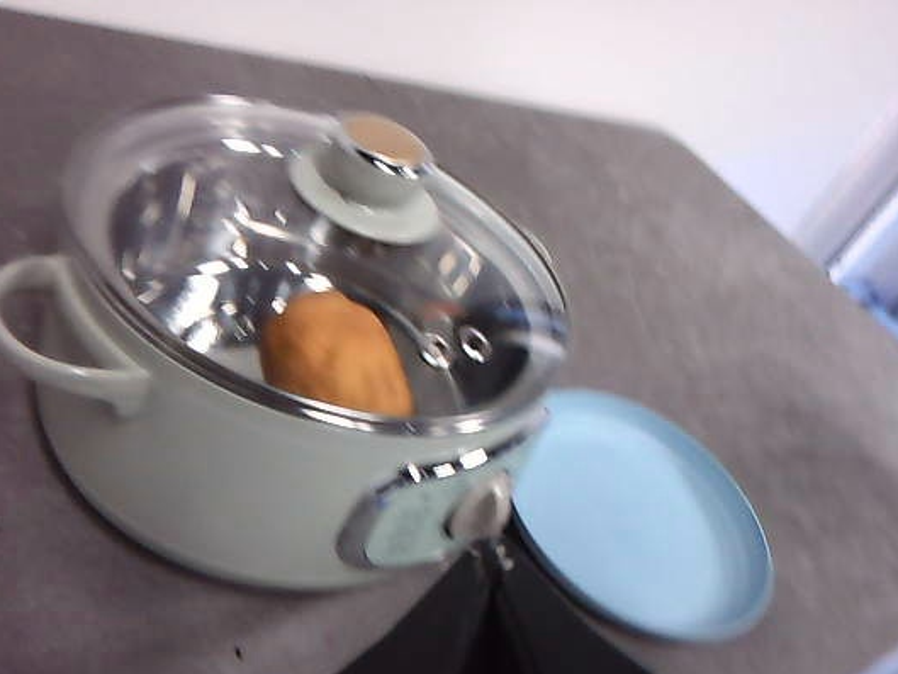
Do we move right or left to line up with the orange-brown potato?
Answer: left
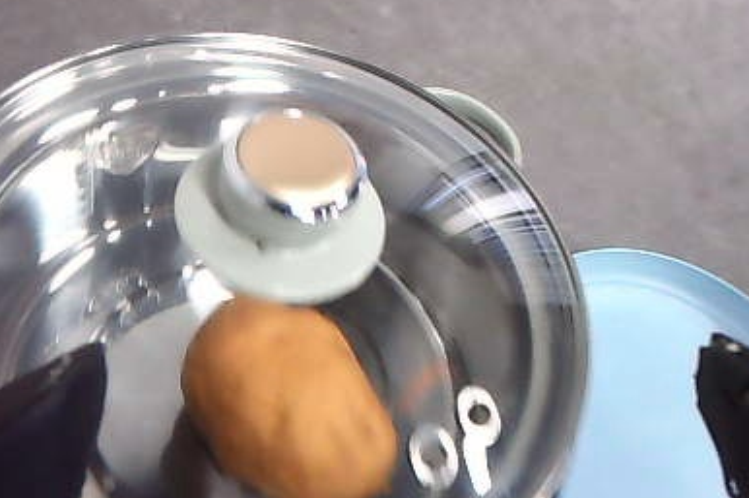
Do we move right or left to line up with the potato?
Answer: left
